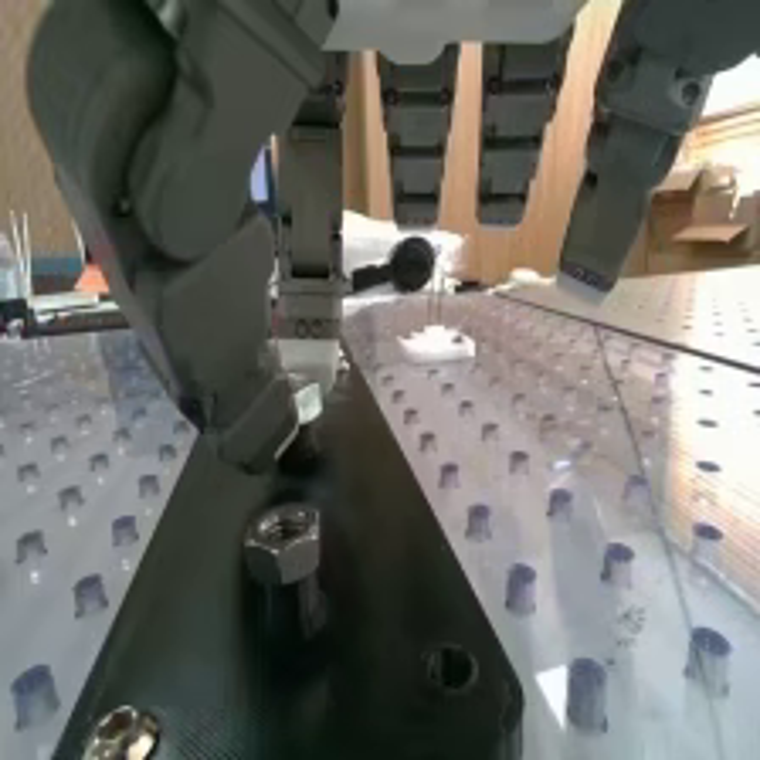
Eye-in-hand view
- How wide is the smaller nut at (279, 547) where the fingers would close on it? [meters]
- 0.012m
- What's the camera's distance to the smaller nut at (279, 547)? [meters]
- 0.080m
